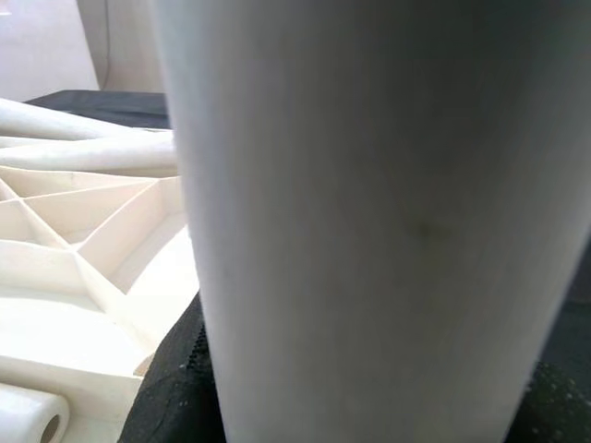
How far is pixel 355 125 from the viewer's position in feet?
0.157

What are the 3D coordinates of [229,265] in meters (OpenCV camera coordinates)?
(-0.011, 0.008, 0.061)

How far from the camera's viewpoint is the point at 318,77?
0.047 m

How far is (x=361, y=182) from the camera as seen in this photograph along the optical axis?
50mm

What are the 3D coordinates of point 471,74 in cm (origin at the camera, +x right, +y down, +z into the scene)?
(2.2, -1.8, 4.5)

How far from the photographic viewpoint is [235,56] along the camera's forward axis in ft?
0.161

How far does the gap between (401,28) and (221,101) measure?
2.5 centimetres

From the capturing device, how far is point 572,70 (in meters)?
0.047

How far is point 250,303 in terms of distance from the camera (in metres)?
0.061

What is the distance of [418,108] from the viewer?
4.7cm

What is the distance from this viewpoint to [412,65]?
0.045 meters

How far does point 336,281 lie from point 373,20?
3.5cm

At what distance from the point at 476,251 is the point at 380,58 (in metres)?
0.029

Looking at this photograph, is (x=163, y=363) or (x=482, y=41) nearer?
(x=482, y=41)

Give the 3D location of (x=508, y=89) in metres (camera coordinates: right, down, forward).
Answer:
(0.026, -0.016, 0.046)

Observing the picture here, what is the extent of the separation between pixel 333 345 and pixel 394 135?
0.110 feet

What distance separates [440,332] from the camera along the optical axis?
56 mm

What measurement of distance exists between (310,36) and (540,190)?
0.122 ft
